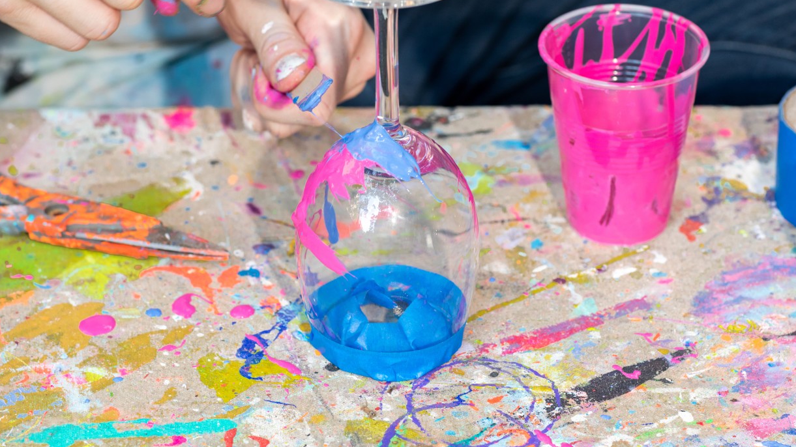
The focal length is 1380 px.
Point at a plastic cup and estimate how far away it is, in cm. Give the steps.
Position in the image: (622, 113)
Edge pixels: (617, 242), (626, 6)
Span in the image = √((626 − 617)² + (242 − 6)²) = 236 px
True span ≈ 9.8 cm
Depth = focal length × true span / span in the image = 1380 × 9.8 / 236 = 57.3 cm
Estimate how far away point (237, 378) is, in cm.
51.9
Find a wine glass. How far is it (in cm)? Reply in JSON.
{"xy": [386, 184], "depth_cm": 50.9}
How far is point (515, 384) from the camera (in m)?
0.515
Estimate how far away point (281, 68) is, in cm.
55.6
